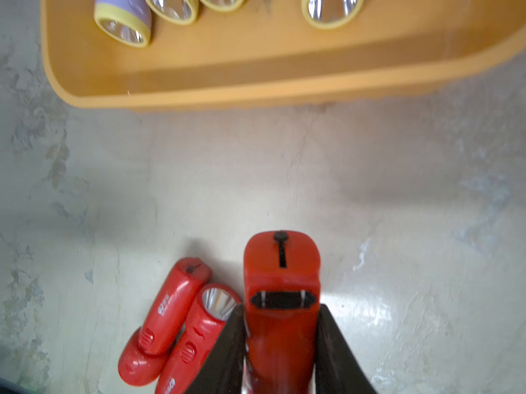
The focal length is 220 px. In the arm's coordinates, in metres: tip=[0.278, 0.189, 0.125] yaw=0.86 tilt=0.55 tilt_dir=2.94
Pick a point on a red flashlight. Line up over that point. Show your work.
Red flashlight: at (190, 274)
Where the gripper would land: (281, 321)
Error right in the picture ≈ -0.113 m
Error up in the picture ≈ -0.018 m (as if seen from straight overhead; perspective puts the point's pixel above the landing spot)
Picture right, in the arm's axes = (cos(yaw), sin(yaw)) = (cos(0.86), sin(0.86)) = (0.652, 0.758)
Picture up, in the arm's axes = (-sin(yaw), cos(yaw)) = (-0.758, 0.652)
Move = error right × picture right + error up × picture up = -0.113 × (0.652, 0.758) + (-0.018) × (-0.758, 0.652) = (-0.060, -0.097) m
New position = tip + move = (0.278, 0.189) + (-0.060, -0.097) = (0.218, 0.092) m
Distance to move = √((-0.060)² + (-0.097)²) = 0.114 m
Lined up to begin with (within 0.02 m)? 0.114 ≥ 0.02, so no
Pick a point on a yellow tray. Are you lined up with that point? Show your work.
Yellow tray: at (251, 56)
Where the gripper would land: (281, 321)
Error right in the picture ≈ -0.061 m
Error up in the picture ≈ 0.175 m
Picture right, in the arm's axes = (cos(yaw), sin(yaw)) = (cos(0.86), sin(0.86)) = (0.652, 0.758)
Picture up, in the arm's axes = (-sin(yaw), cos(yaw)) = (-0.758, 0.652)
Move = error right × picture right + error up × picture up = -0.061 × (0.652, 0.758) + 0.175 × (-0.758, 0.652) = (-0.172, 0.068) m
New position = tip + move = (0.278, 0.189) + (-0.172, 0.068) = (0.106, 0.257) m
Distance to move = √((-0.172)² + 0.068²) = 0.185 m
Lined up (within 0.02 m)? 0.185 ≥ 0.02, so no
